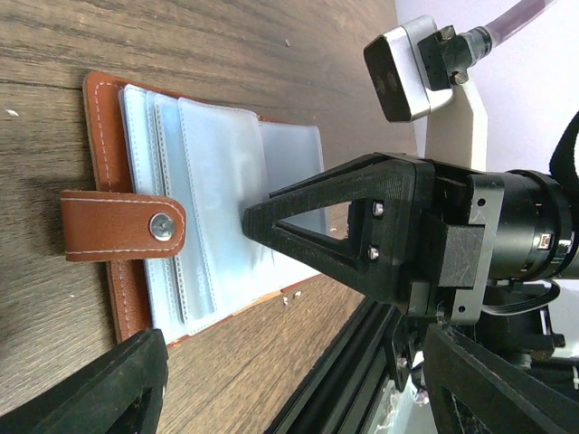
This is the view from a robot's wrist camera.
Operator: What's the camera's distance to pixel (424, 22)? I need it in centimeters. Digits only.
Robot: 15.0
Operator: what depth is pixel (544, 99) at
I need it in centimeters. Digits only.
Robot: 58.3
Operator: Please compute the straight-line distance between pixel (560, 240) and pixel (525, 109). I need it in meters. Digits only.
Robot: 0.551
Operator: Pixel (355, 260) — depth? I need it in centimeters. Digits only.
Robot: 17.4
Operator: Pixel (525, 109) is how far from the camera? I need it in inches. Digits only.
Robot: 23.5
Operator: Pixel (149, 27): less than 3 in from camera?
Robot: no
